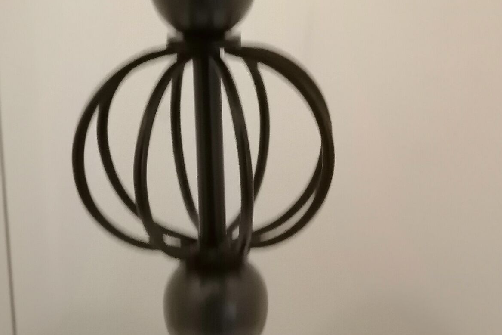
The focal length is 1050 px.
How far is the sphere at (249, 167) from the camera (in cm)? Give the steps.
Endpoints: (72, 153), (334, 153)
Actual size ≈ 10.9 cm
Apparent size = 334 − 72 = 262 px
Depth = focal length × actual size / apparent size = 1050 × 10.9 / 262 = 43.7 cm
